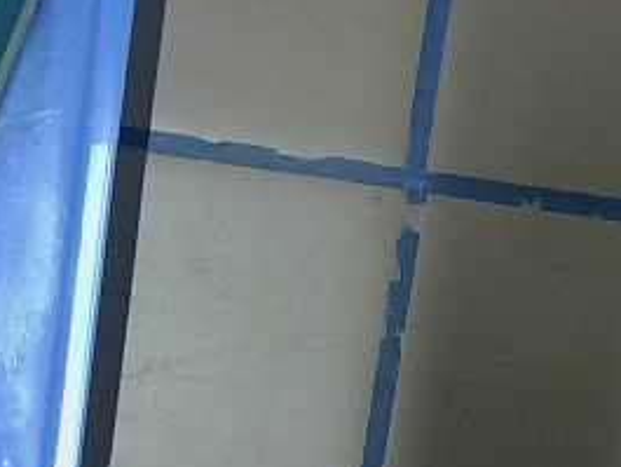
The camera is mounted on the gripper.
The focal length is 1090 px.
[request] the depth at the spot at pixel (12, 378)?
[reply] 50.2 cm.
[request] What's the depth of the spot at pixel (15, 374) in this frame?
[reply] 50.2 cm.
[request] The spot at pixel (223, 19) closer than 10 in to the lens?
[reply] No.
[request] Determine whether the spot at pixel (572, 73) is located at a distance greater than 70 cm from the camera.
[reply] No.
